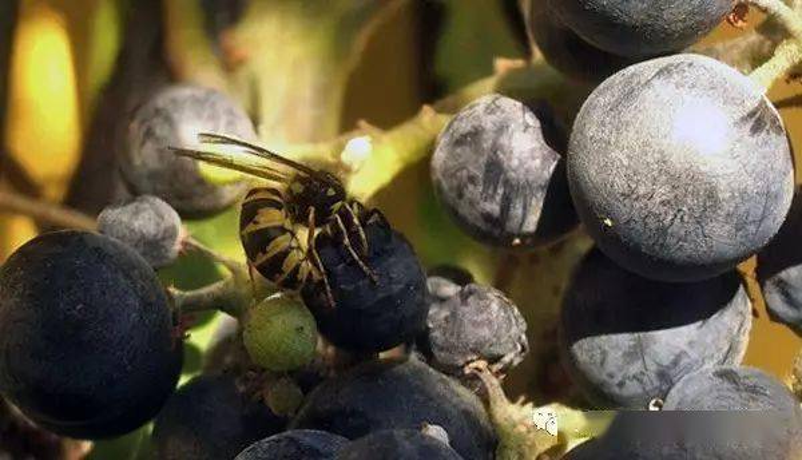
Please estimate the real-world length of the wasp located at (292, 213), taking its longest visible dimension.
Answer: 17 mm
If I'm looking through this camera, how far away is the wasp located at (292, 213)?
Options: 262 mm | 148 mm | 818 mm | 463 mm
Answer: 148 mm
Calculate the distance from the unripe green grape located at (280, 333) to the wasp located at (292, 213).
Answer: 14 mm
